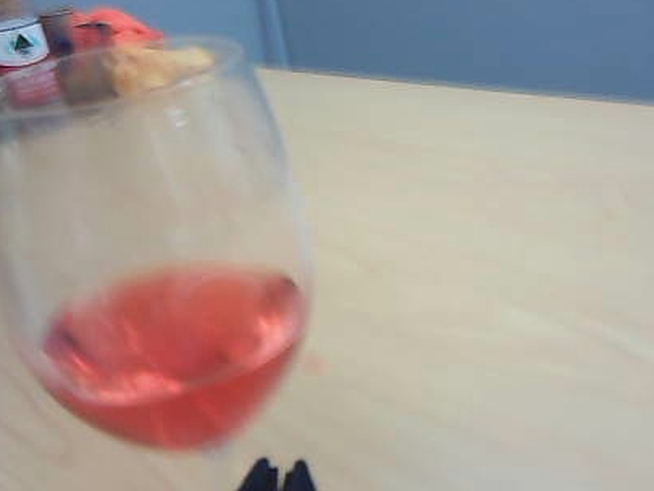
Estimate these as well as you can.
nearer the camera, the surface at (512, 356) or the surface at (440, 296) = the surface at (512, 356)
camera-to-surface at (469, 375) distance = 36.9 centimetres
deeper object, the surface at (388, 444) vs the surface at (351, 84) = the surface at (351, 84)
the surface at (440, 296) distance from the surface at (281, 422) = 12.8 centimetres
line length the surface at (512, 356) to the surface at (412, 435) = 7.3 centimetres
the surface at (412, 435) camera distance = 33.9 centimetres
